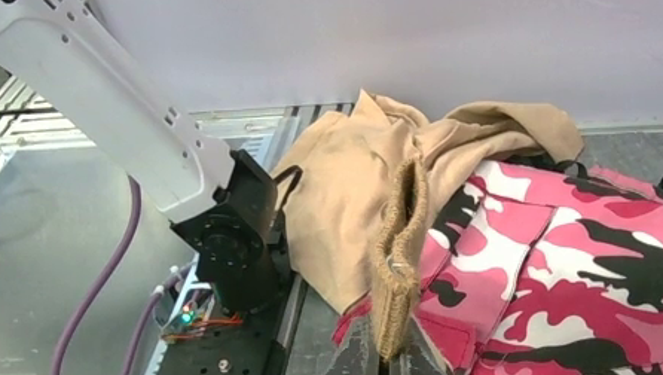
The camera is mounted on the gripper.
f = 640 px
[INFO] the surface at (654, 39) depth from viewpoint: 70.0cm
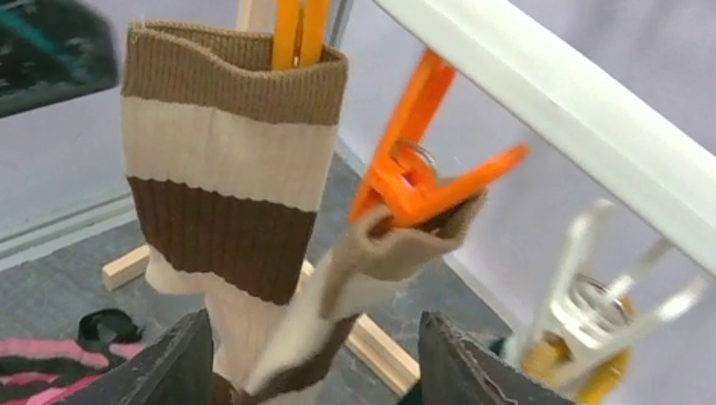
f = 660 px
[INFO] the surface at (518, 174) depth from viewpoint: 65.0cm
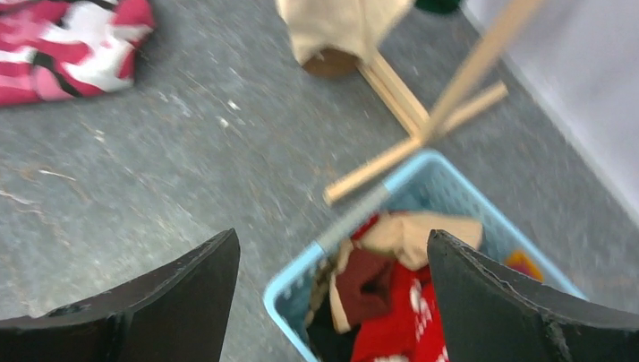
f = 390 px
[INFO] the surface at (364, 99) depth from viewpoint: 47.3cm
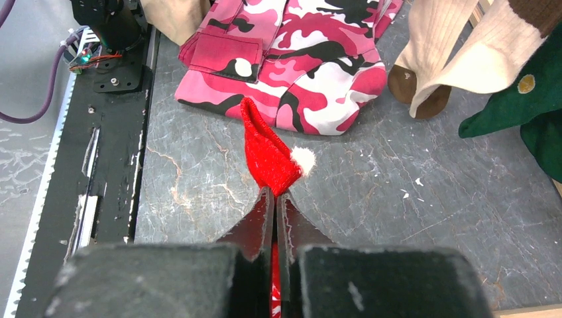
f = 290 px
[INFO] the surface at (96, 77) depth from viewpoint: 42.6cm
